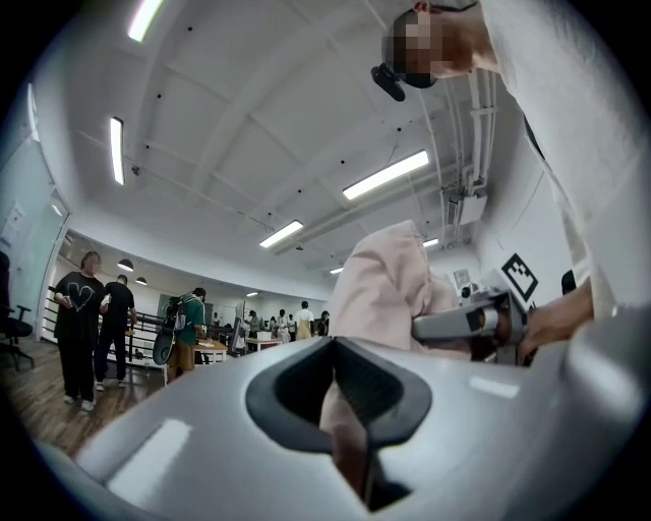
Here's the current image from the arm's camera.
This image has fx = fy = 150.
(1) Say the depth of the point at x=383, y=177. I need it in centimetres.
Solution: 176 centimetres
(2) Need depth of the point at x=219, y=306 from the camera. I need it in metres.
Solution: 5.21 metres
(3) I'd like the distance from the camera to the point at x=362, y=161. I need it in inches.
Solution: 92 inches
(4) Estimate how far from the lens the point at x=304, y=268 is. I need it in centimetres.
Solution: 556 centimetres
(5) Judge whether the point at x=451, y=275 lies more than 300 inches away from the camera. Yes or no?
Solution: No
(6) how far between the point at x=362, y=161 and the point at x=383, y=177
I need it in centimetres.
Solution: 88 centimetres
